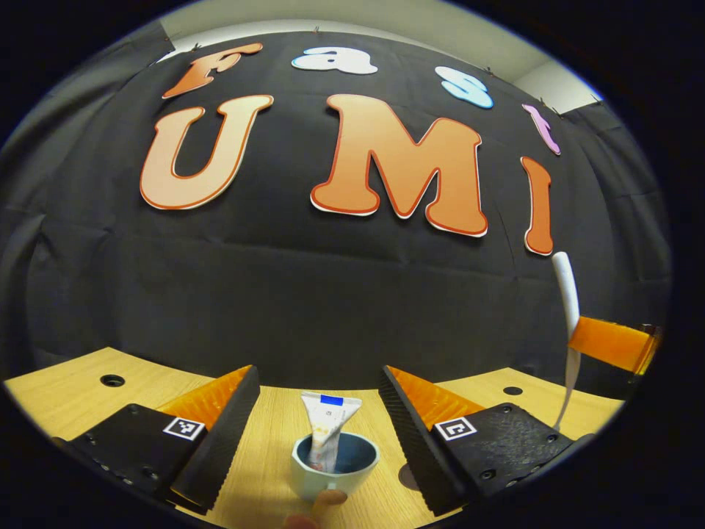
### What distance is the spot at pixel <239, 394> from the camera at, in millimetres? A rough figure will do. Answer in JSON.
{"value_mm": 90}

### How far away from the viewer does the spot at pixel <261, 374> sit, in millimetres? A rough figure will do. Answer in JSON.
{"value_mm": 423}

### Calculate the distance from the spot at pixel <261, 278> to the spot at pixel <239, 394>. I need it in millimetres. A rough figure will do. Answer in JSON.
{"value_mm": 336}

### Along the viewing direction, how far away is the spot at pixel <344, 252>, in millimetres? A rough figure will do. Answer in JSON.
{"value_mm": 426}

